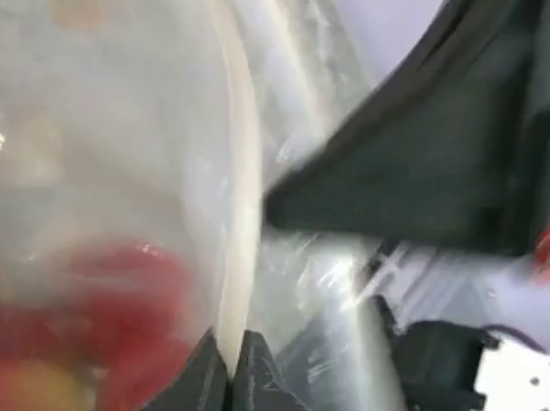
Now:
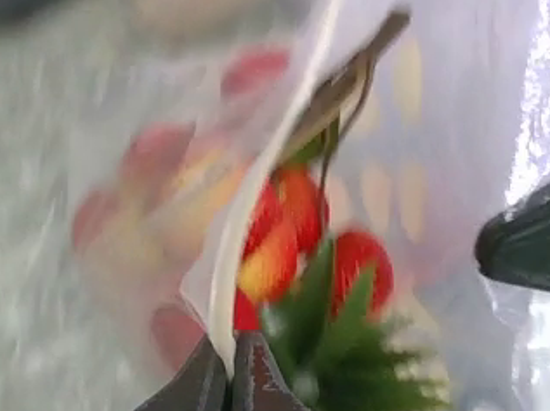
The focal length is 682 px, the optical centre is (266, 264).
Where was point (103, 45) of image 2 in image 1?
out of view
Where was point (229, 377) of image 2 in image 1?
on the gripper
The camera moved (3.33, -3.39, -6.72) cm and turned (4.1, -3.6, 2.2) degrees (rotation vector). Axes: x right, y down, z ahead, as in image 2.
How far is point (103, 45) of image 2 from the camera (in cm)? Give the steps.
In image 1: out of view, so can't triangulate
Depth: about 56.5 cm
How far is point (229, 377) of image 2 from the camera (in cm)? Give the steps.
In image 1: it moves with the camera, so can't triangulate
Depth: about 11.4 cm
